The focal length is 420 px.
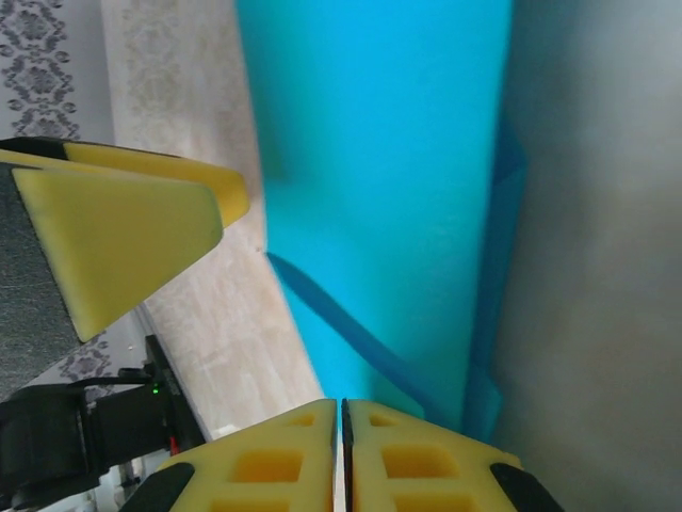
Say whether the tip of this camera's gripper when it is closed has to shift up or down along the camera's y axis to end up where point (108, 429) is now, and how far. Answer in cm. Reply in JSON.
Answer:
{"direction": "down", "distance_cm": 10.9}

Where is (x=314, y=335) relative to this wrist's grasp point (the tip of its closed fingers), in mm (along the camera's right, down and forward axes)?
(-10, -9, 53)

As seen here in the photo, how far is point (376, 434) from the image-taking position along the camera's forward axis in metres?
0.07

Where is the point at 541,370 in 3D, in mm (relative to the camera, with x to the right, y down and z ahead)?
(38, 21, 79)

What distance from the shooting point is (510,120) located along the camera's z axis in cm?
7.8

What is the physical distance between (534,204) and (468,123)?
0.76 inches

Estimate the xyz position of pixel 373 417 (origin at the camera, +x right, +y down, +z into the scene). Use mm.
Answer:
(6, 30, 80)

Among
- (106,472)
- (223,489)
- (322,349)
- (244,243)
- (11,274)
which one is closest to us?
(223,489)

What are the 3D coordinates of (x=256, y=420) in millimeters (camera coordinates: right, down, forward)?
(-45, 85, 222)

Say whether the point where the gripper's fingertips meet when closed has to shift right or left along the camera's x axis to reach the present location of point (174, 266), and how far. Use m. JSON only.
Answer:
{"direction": "left", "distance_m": 0.039}

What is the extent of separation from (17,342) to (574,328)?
0.10m

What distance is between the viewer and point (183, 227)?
0.10 meters

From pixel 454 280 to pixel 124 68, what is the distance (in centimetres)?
43.7

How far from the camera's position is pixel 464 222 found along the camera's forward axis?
84mm

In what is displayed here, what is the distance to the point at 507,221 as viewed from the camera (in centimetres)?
8.0

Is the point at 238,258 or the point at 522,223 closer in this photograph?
the point at 522,223

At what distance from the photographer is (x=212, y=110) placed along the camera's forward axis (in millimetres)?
210

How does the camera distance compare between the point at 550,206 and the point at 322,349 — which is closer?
the point at 550,206

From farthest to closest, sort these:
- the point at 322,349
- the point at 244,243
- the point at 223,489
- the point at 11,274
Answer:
the point at 244,243
the point at 322,349
the point at 11,274
the point at 223,489

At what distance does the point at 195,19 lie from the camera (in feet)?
0.70

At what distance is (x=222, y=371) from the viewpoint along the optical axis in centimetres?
26.2

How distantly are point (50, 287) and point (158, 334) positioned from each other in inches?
16.23

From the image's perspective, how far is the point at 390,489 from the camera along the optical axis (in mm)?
57

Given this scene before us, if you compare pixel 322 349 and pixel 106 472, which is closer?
pixel 322 349

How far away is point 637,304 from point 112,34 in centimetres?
52.3

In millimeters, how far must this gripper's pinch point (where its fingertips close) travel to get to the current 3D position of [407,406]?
20
